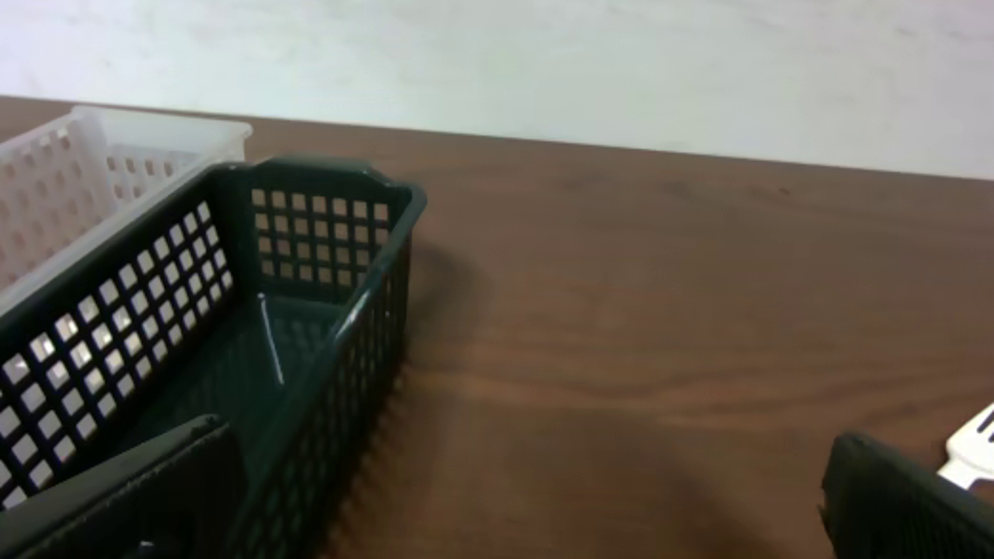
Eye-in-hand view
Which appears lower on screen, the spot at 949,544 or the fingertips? the spot at 949,544
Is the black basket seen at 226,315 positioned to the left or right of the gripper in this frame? left
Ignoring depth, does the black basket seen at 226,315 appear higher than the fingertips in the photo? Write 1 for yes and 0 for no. 1
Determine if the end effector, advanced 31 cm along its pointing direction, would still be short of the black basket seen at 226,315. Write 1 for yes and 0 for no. 0
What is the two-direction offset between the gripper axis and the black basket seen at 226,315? left: 17.9 cm; down: 11.6 cm
